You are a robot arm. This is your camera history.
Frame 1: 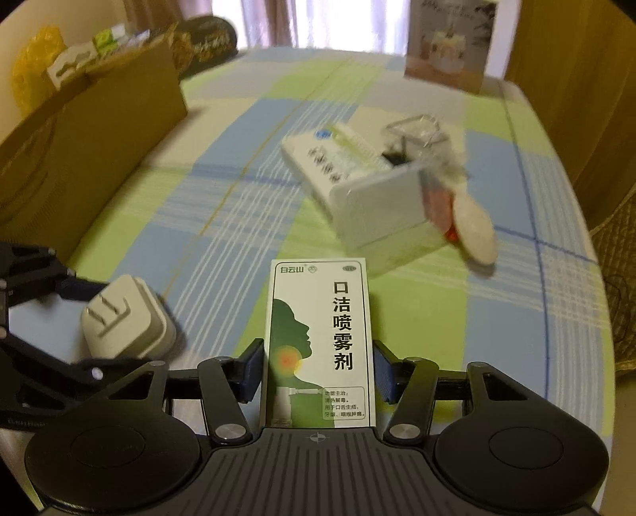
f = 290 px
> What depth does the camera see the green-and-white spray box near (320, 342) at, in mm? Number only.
119
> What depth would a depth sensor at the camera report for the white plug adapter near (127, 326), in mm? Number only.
152
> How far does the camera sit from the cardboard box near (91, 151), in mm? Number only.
230
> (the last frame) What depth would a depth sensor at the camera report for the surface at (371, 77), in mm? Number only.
406
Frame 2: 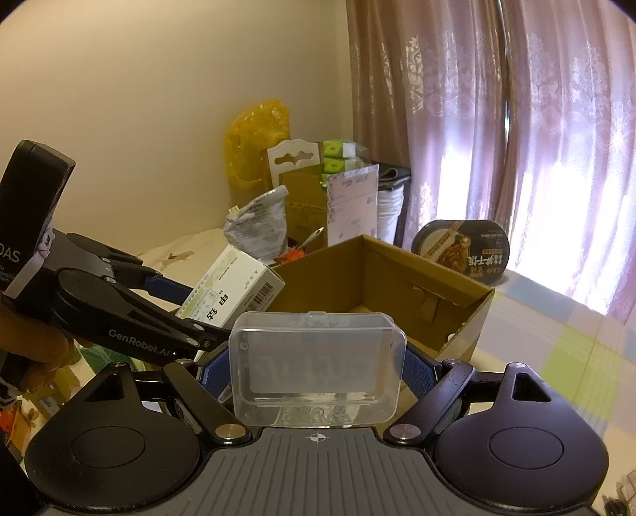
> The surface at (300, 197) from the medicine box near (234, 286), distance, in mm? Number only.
1079
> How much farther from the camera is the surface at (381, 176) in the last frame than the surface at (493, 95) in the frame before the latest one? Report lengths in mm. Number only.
1061
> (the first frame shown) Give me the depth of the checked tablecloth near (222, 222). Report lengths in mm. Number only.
251
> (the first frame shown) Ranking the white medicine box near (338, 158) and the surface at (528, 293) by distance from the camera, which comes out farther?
white medicine box near (338, 158)
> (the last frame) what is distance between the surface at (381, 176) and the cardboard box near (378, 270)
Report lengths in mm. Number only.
1166
